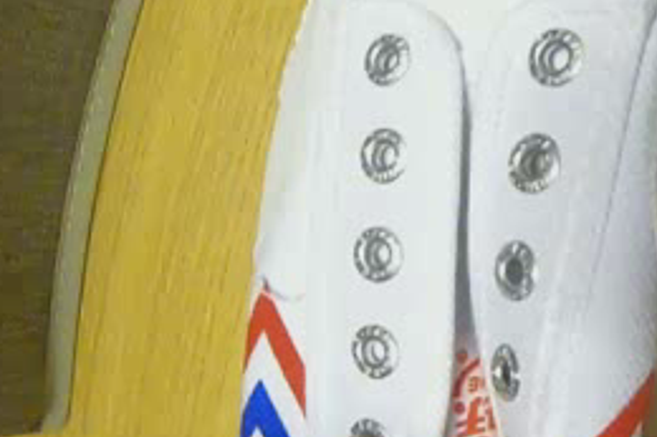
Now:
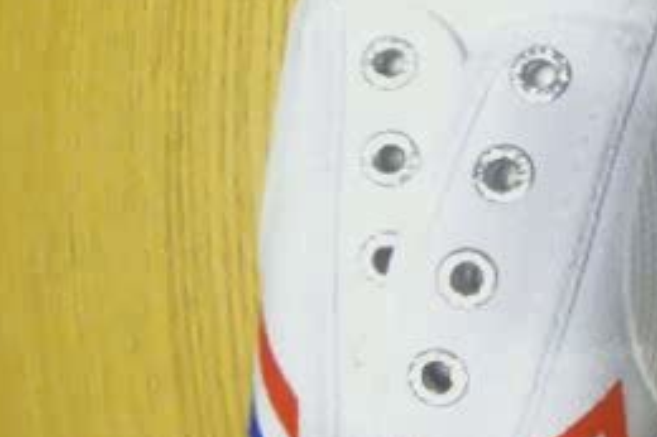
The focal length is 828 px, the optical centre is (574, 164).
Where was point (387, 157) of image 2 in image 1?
moved
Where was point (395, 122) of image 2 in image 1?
moved
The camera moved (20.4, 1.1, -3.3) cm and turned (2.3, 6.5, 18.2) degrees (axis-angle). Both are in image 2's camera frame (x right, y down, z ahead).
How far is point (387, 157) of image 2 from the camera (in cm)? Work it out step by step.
Same point in image 1: it moved, so can't triangulate
Estimated depth ≈ 13.1 cm
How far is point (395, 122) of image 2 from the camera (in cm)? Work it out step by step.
Same point in image 1: it moved, so can't triangulate
Estimated depth ≈ 13.1 cm
